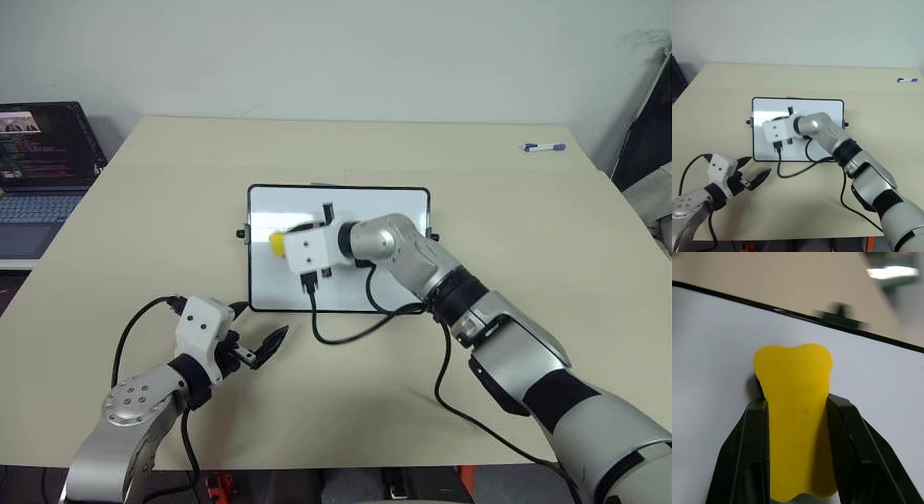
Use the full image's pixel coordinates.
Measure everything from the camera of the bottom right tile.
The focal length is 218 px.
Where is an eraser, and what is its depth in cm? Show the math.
Position in the image: (795, 411)
Endpoints: (792, 346), (800, 493)
Size in pixels = sqrt((800 - 792)**2 + (493 - 346)**2) = 147 px
Real size ~ 6.4 cm
Depth = focal length * real size / size in pixels = 218 * 6.4 / 147 = 9.5 cm
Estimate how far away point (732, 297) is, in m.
0.131
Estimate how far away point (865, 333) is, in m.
0.137
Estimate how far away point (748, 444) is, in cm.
6.6
